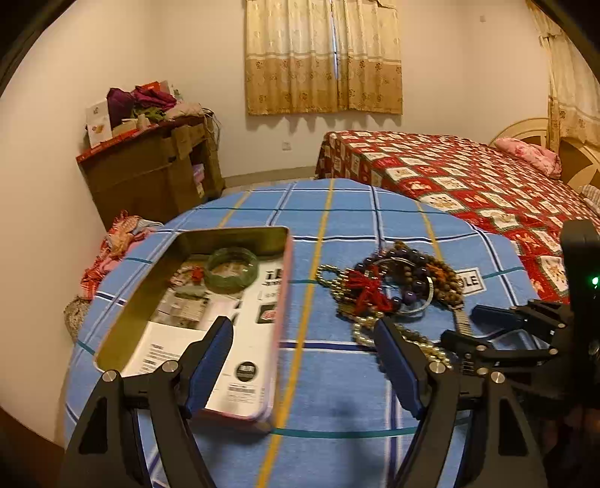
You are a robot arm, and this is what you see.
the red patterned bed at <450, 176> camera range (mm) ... 509
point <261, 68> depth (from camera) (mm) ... 1468
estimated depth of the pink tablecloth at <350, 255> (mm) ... not found
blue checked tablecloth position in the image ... <338, 375>
